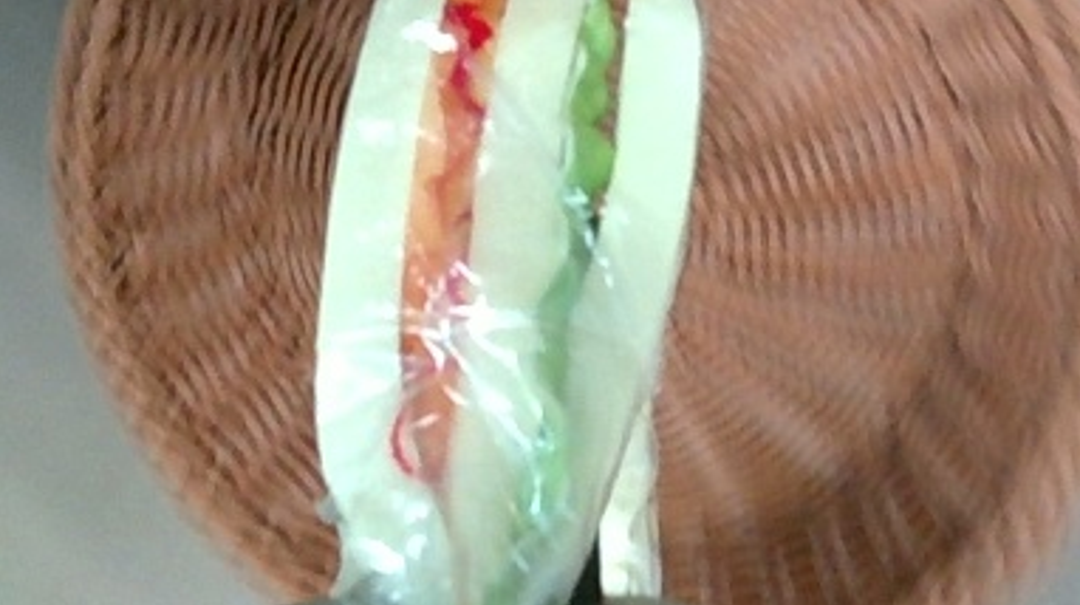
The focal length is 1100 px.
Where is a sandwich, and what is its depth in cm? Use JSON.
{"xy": [504, 272], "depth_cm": 16.4}
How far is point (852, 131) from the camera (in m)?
0.297
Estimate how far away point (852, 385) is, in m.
0.317
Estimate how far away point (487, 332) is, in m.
0.160
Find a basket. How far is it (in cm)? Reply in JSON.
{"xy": [858, 18], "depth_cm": 28.5}
